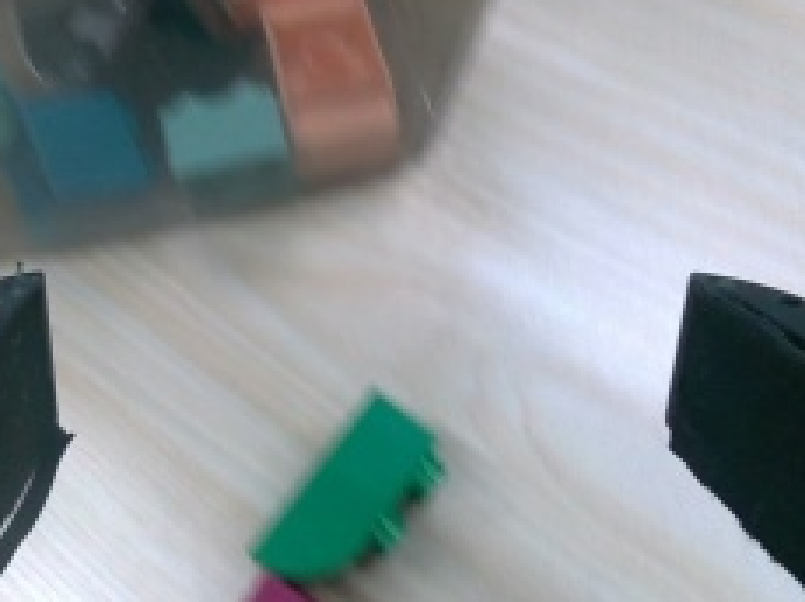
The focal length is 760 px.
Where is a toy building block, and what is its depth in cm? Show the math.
Pixel: (376, 474)
Endpoints: (297, 583), (418, 424)
Apparent span = sqrt((418 - 297)**2 + (583 - 424)**2) = 200 px
Actual span ~ 4.4 cm
Distance from the camera = focal length * actual span / apparent span = 760 * 4.4 / 200 = 16.7 cm
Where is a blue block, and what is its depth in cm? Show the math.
Pixel: (78, 124)
Endpoints: (39, 157), (135, 133)
Apparent span = sqrt((135 - 39)**2 + (157 - 133)**2) = 99 px
Actual span ~ 2.3 cm
Distance from the camera = focal length * actual span / apparent span = 760 * 2.3 / 99 = 17.7 cm
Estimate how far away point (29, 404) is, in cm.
8.7
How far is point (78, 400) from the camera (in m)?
0.218
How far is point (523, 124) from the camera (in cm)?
24.5
